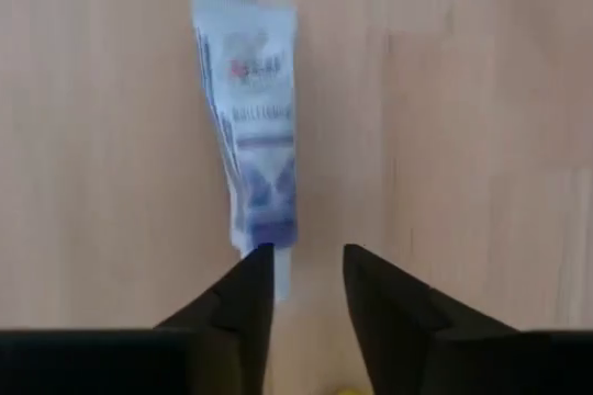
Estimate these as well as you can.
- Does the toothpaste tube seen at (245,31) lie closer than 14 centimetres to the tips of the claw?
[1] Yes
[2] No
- [1] Yes
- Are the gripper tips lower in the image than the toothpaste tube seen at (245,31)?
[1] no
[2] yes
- [2] yes
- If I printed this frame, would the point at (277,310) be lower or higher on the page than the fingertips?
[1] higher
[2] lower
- [2] lower
